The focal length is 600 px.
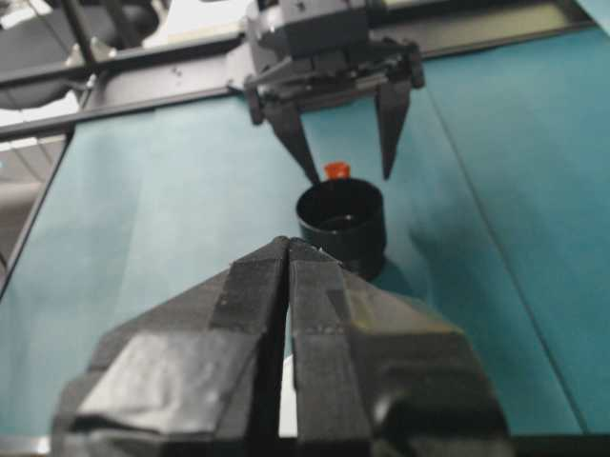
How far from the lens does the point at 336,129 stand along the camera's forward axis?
0.69 metres

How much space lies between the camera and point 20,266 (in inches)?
23.35

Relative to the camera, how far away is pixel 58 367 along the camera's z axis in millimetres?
481

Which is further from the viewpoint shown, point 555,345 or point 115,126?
point 115,126

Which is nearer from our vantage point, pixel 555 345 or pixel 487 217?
pixel 555 345

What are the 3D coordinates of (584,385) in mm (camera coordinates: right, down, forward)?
(178, 86, 395)

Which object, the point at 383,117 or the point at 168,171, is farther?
the point at 168,171

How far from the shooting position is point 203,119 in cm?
76.6

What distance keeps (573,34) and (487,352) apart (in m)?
0.56

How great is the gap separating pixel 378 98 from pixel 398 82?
18mm

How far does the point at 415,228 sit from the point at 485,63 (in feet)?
1.11

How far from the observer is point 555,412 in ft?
1.26

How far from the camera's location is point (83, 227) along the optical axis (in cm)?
62.6

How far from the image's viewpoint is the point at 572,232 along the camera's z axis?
0.51m

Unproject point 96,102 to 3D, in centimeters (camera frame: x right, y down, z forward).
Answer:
(-32.0, -22.4, 86.1)

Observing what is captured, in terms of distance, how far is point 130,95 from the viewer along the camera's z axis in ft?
2.81

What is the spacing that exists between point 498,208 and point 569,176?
0.272 ft

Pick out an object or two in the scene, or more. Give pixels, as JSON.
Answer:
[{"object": "holder", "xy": [341, 224]}]
